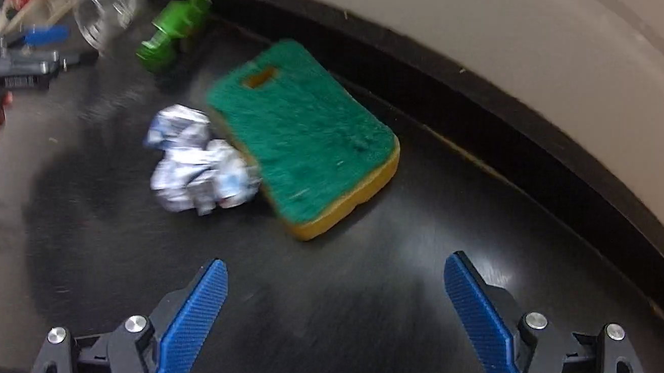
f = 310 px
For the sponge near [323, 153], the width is 6 cm.
